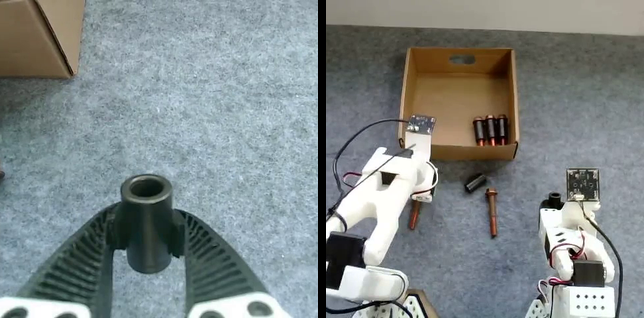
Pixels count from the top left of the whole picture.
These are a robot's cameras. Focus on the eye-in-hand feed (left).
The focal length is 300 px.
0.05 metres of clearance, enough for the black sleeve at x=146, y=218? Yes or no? Yes
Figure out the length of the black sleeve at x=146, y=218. 0.039 metres
